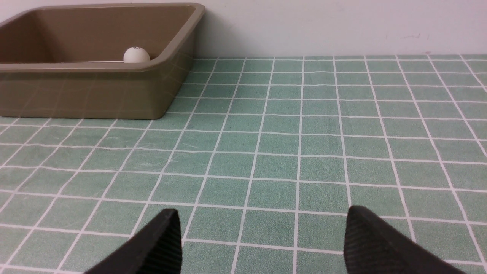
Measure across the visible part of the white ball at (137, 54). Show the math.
Physical size ~ 3.7 cm
Opposite edges: (124, 54), (148, 54)
Size in pixels = 148 - 124 = 24 px
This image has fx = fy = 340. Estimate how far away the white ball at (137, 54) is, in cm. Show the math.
Distance from the camera = focal length * physical size / size in pixels = 340 * 3.7 / 24 = 52.4 cm
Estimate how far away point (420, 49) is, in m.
0.548
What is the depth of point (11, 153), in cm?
41.5
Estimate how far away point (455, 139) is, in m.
0.384
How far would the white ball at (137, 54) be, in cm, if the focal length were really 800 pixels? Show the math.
Distance from the camera = focal length * physical size / size in pixels = 800 * 3.7 / 24 = 123.3 cm
